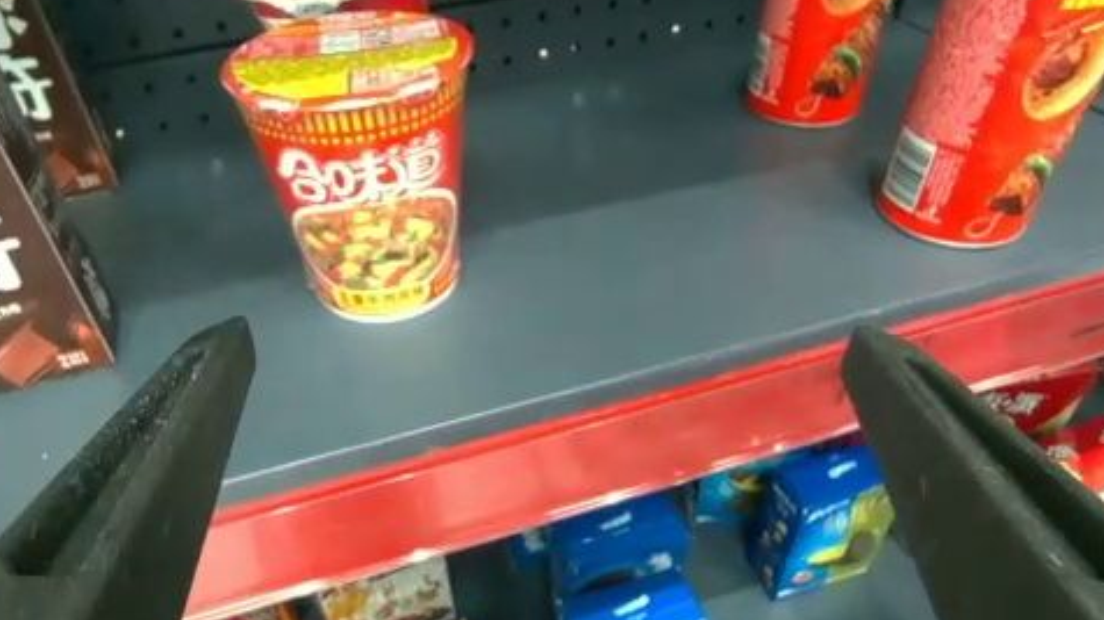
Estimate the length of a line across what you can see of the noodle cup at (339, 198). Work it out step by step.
True span ~ 12.0 cm
Edges: (333, 310), (349, 15)
Span in the image = sqrt((349 - 333)**2 + (310 - 15)**2) = 295 px
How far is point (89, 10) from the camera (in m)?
0.412
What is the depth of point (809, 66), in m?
0.428
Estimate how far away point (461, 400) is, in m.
0.303
